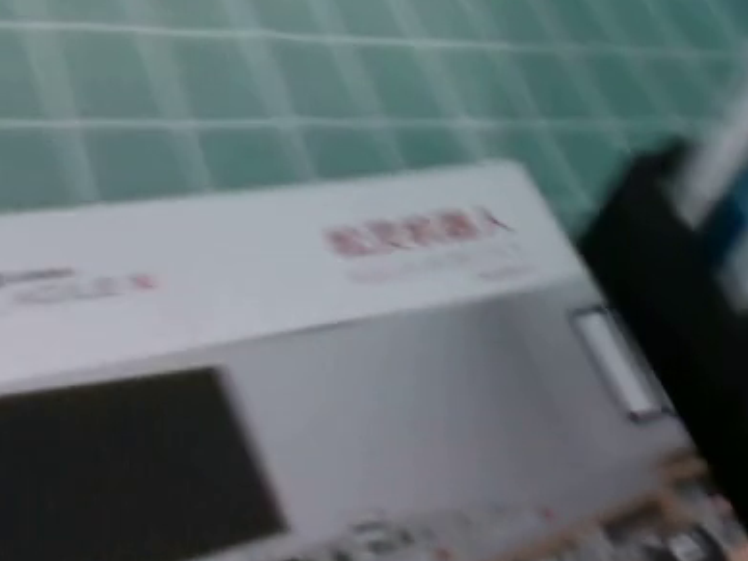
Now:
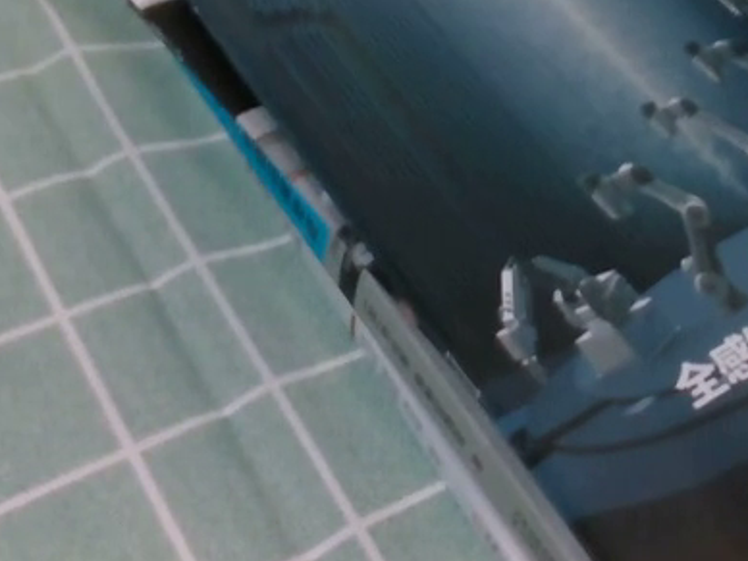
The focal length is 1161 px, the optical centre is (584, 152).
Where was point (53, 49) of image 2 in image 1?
out of view
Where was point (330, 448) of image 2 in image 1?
out of view
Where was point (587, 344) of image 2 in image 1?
out of view
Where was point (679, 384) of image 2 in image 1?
out of view
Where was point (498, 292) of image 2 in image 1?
out of view
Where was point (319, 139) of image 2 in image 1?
out of view
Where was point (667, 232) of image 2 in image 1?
out of view
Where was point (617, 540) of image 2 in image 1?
out of view
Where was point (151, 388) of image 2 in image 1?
out of view
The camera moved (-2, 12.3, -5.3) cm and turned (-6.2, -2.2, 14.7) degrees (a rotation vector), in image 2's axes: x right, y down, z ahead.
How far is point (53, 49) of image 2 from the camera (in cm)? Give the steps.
Same point in image 1: out of view, so can't triangulate
Estimated depth ≈ 35.0 cm
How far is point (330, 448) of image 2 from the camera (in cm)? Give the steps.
Same point in image 1: out of view, so can't triangulate
Estimated depth ≈ 28.8 cm
